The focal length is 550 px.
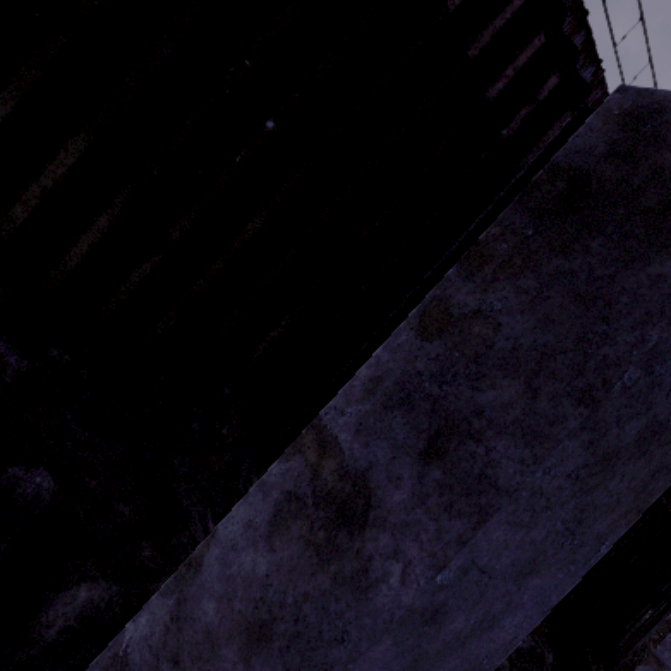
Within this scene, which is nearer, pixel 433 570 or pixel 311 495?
pixel 433 570

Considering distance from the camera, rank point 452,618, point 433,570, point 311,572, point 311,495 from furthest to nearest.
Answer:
point 311,495, point 311,572, point 452,618, point 433,570

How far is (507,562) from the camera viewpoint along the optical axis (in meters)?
1.18

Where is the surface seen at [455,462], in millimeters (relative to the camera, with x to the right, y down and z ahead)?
(271, 287, 1188)

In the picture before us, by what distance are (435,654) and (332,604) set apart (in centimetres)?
29

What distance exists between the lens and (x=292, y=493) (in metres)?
1.44

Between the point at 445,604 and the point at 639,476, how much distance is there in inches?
23.7

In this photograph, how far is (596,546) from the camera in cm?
138

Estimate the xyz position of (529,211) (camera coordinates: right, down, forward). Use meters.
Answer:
(0.52, -0.33, 1.48)

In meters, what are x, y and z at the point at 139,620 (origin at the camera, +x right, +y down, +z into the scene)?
(-0.55, 0.81, 1.53)

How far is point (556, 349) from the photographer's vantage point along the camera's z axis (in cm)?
119

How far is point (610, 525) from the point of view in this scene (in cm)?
136

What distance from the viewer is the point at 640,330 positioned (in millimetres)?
1095

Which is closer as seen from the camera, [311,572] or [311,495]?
[311,572]

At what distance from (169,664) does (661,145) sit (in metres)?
1.79

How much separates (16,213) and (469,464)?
465 cm

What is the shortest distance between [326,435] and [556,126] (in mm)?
6546

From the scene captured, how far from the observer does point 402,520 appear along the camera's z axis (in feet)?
3.90

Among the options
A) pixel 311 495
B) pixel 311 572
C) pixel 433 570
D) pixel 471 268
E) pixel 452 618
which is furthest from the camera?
pixel 471 268

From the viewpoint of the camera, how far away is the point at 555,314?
49.0 inches

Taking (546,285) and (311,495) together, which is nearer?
(546,285)

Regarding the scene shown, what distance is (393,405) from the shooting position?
1.39 meters

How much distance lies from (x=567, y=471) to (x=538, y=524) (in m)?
0.15
